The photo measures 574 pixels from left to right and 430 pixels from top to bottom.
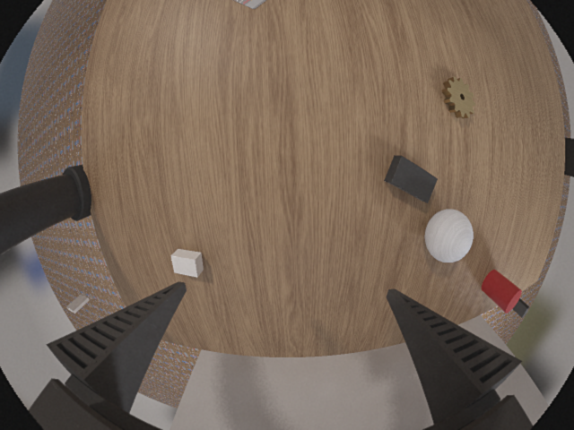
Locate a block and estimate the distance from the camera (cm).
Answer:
(411, 178), 17.3 cm

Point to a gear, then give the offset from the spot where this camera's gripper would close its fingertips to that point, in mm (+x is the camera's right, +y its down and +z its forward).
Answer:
(454, 97), offset (192, -174, 55)

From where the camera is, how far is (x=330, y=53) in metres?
0.155

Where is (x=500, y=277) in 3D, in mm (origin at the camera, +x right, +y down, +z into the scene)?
(379, 110, 199)

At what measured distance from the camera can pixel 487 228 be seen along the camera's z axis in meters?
0.203

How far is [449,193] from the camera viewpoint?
19.2 centimetres

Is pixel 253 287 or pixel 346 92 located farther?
pixel 253 287

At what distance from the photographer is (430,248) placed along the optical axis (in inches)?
7.07

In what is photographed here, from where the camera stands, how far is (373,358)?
487mm

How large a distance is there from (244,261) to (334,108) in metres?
0.189

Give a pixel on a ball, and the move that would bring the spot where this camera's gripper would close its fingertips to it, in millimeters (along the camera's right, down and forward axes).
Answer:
[448, 236], offset (161, -18, 64)

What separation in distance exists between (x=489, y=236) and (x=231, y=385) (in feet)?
2.315

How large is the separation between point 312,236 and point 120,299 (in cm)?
219.0

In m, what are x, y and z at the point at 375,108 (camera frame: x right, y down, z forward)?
(0.089, -0.107, 0.171)

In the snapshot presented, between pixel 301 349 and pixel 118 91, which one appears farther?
pixel 301 349

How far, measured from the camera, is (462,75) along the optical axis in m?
0.144

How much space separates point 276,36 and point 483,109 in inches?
11.16

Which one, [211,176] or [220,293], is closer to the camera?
[211,176]

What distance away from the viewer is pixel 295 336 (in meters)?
0.260

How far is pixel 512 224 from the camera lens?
199mm

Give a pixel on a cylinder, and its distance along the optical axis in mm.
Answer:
(496, 290), 194 mm
